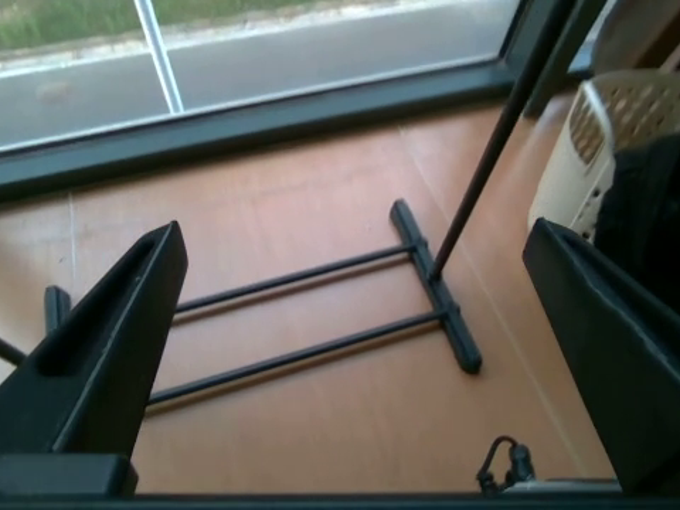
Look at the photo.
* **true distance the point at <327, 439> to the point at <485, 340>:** 0.363m
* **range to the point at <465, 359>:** 0.886m
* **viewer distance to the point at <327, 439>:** 0.824m
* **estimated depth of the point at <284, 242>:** 1.024m
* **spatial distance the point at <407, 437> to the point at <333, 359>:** 0.194m
